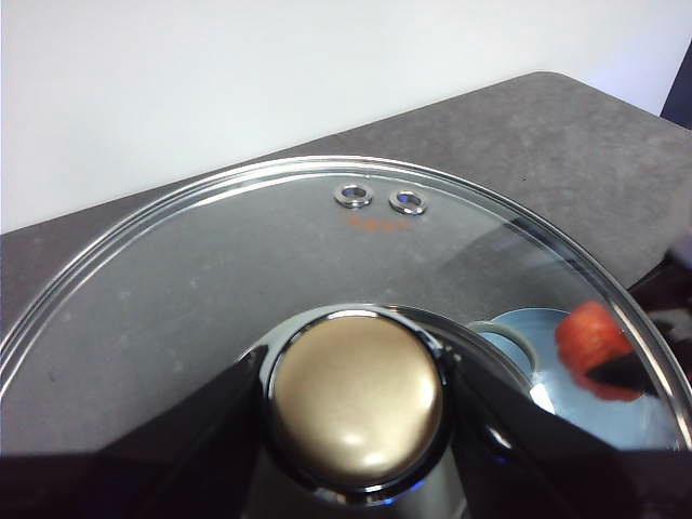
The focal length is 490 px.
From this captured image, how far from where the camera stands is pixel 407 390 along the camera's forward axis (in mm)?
100

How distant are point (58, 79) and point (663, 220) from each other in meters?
0.816

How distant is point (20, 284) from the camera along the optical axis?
612mm

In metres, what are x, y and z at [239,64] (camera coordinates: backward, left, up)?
(-0.707, 0.164, 0.281)

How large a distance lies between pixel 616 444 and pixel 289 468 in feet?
0.564

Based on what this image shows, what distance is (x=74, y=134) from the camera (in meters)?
0.641

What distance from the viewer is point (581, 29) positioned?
1.045 metres

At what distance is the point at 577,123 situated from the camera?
895mm

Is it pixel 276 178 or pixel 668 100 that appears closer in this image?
pixel 276 178

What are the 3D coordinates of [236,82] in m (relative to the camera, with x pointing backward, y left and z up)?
(-0.721, 0.173, 0.260)

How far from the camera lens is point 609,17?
106.2 cm

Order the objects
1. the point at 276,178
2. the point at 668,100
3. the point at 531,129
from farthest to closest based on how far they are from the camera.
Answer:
the point at 668,100, the point at 531,129, the point at 276,178

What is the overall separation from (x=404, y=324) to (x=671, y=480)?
0.064m

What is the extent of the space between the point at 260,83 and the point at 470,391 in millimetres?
726

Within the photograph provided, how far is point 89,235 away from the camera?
67.5cm

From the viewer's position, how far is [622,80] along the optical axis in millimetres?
1225

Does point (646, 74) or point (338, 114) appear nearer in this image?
point (338, 114)

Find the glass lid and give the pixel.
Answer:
(217, 281)
